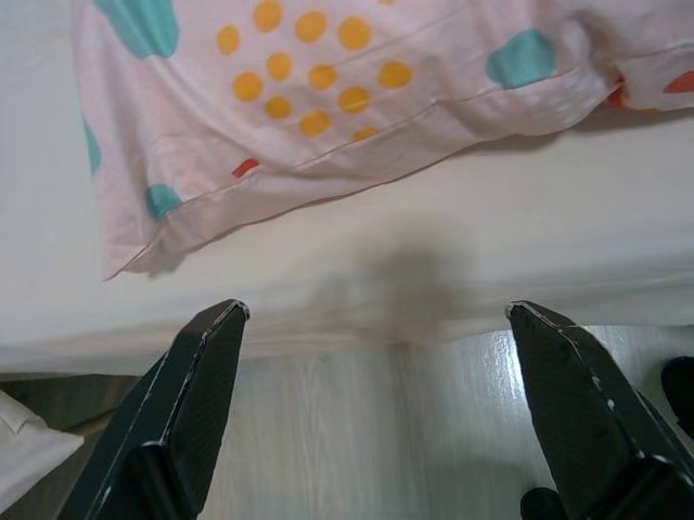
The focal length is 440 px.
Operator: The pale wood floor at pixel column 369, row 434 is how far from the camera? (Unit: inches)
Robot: 31.1
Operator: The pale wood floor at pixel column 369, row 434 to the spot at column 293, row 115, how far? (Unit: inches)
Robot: 27.8
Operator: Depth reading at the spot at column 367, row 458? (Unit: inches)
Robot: 30.9
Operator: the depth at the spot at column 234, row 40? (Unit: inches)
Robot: 7.0
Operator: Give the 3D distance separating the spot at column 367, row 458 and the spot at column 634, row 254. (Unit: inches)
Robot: 26.2
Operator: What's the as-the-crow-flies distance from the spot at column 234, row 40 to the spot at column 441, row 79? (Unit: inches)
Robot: 3.4
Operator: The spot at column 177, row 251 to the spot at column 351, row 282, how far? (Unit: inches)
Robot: 4.5
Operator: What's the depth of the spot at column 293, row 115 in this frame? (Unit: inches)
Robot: 7.7
